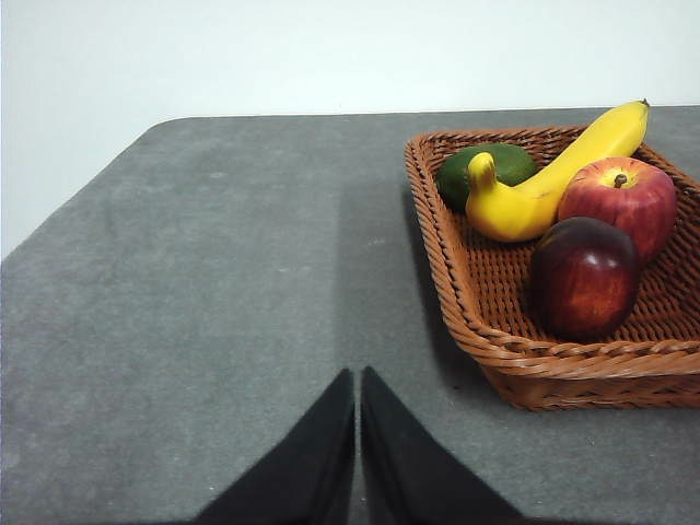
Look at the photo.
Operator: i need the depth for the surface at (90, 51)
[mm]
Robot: around 651 mm
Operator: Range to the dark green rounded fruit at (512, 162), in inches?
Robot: around 16 in
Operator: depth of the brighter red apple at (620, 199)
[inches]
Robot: around 12 in
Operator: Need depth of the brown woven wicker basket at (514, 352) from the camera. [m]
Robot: around 0.21 m
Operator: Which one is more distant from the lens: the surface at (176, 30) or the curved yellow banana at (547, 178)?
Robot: the surface at (176, 30)
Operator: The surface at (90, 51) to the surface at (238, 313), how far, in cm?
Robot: around 52 cm
